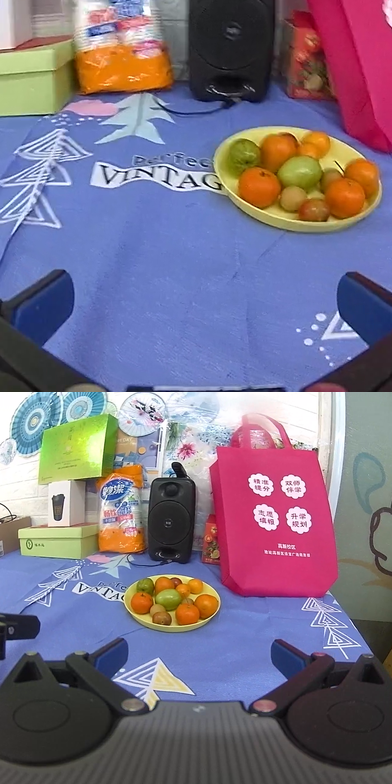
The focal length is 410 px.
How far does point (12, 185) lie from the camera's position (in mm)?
407

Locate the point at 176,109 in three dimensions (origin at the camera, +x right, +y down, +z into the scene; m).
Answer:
(-0.027, -0.122, 0.572)

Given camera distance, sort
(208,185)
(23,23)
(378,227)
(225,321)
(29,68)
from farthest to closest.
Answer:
(23,23) > (29,68) > (208,185) > (378,227) > (225,321)

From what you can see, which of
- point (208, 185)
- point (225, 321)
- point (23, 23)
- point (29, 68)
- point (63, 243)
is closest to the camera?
point (225, 321)

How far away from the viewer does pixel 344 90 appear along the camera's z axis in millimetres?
512

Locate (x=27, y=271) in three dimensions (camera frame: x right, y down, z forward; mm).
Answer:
(-137, 63, 312)

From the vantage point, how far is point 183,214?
1.266 feet

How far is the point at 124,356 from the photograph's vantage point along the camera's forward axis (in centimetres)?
25.7

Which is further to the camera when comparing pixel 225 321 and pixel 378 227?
pixel 378 227

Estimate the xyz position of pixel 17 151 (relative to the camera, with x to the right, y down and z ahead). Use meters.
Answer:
(-0.216, -0.052, 0.459)

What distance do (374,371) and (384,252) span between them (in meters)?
0.315

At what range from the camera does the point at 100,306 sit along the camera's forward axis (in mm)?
289

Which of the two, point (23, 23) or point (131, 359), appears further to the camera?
point (23, 23)

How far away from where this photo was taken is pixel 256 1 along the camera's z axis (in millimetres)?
518

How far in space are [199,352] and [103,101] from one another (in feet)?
1.425

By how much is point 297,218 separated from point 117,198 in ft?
0.581

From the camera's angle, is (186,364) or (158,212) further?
(158,212)

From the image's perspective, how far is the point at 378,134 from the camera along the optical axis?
478 millimetres

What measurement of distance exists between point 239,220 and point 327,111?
288 mm

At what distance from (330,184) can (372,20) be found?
0.260 metres

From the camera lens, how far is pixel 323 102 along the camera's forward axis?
0.604 m

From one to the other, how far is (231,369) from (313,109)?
43.0 centimetres

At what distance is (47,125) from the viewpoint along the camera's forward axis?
20.36 inches
